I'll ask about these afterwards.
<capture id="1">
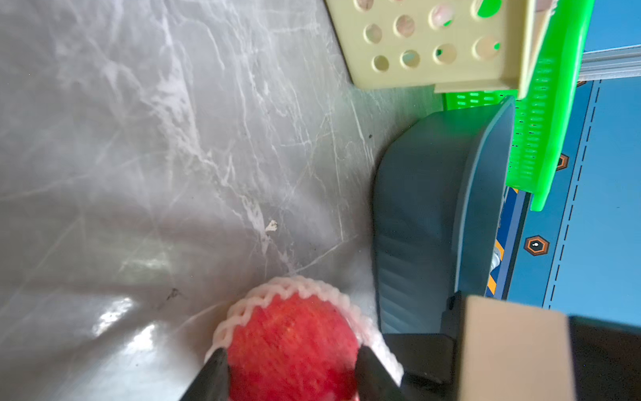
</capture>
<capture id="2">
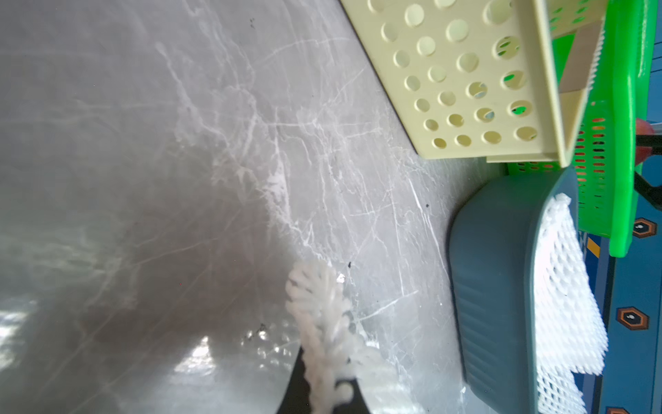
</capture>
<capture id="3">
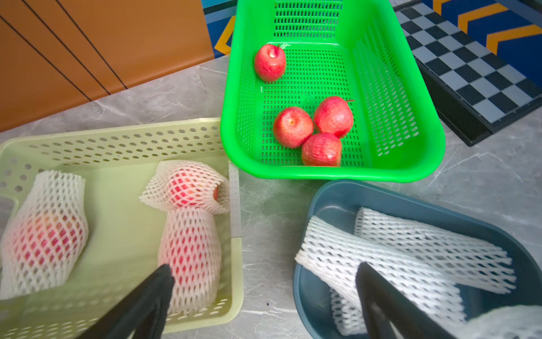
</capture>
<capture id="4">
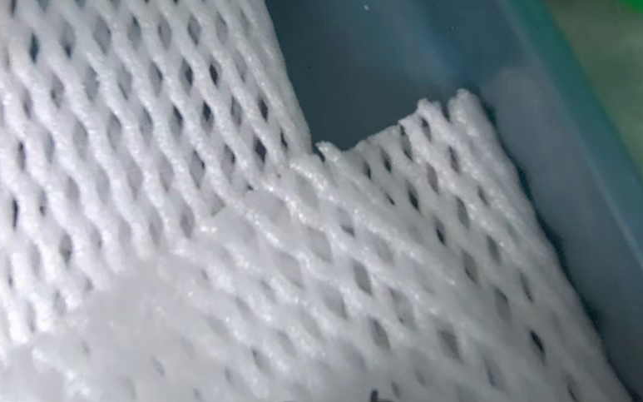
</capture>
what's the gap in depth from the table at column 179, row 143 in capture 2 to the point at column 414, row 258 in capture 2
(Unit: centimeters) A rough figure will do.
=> 10 cm
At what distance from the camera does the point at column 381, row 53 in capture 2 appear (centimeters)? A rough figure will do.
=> 14 cm
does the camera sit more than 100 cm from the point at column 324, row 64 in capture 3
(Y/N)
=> N
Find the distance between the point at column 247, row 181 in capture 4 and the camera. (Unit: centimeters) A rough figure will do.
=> 13 cm
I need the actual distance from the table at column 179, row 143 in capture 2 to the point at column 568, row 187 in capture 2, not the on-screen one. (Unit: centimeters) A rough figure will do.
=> 34 cm
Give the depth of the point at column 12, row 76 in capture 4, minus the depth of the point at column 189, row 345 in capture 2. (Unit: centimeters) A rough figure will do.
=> 2 cm
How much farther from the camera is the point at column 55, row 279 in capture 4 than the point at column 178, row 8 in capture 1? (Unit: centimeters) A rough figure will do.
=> 3 cm
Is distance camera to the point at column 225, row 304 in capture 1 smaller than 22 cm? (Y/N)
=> Y
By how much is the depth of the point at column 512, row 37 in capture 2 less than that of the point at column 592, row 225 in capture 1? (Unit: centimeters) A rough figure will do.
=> 56 cm
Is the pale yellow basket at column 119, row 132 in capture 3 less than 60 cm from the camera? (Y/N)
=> Y
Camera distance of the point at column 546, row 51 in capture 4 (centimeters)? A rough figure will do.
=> 9 cm
